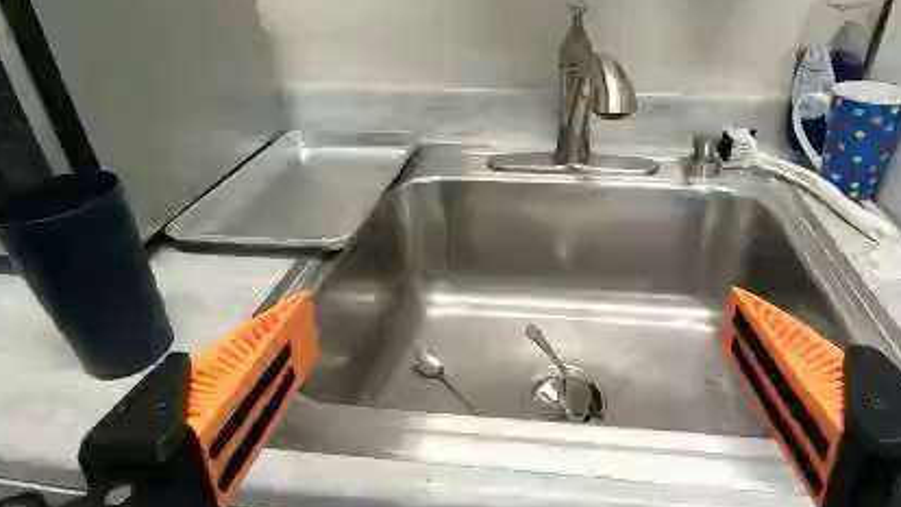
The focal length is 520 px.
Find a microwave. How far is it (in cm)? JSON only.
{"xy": [138, 79], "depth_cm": 55.6}
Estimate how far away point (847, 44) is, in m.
0.728
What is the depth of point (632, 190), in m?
0.751
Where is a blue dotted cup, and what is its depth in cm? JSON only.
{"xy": [862, 138], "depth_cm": 65.0}
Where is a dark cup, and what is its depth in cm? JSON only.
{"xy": [88, 275], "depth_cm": 40.4}
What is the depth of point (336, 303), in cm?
58.6
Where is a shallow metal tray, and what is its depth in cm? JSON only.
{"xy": [294, 188], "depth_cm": 73.5}
